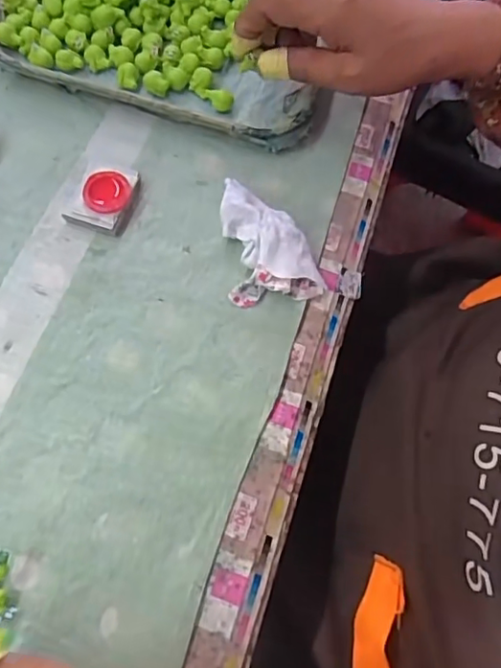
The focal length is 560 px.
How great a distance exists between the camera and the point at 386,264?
0.521 m

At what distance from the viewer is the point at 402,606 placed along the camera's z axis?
33.4 centimetres

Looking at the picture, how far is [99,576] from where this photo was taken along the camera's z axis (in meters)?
0.304

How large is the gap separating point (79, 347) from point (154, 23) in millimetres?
268

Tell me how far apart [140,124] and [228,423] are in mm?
233

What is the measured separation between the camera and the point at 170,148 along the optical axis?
0.396 metres

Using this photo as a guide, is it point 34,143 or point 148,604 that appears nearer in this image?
point 148,604

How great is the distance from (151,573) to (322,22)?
1.090 ft

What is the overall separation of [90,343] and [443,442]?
0.216m

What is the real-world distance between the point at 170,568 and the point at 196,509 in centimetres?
3.2

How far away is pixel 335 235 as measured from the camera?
390 millimetres

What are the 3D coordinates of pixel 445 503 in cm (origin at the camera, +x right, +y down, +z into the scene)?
(10.4, 8.9, 31.9)

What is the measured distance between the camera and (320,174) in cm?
40.6

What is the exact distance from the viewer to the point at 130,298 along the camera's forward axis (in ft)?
1.160

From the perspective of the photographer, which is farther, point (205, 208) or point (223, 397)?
point (205, 208)

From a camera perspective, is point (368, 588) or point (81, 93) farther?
point (81, 93)

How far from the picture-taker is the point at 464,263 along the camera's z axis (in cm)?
49.3

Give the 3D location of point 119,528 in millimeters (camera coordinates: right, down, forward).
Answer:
(-72, 104, 312)

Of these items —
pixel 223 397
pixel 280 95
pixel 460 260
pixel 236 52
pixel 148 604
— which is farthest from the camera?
pixel 460 260

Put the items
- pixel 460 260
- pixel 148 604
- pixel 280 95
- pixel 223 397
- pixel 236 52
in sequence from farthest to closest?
pixel 460 260
pixel 280 95
pixel 236 52
pixel 223 397
pixel 148 604

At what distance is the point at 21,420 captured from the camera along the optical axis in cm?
32.2

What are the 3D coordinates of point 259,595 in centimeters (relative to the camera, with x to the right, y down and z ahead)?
(0.4, 13.8, 31.7)

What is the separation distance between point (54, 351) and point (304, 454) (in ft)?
0.538
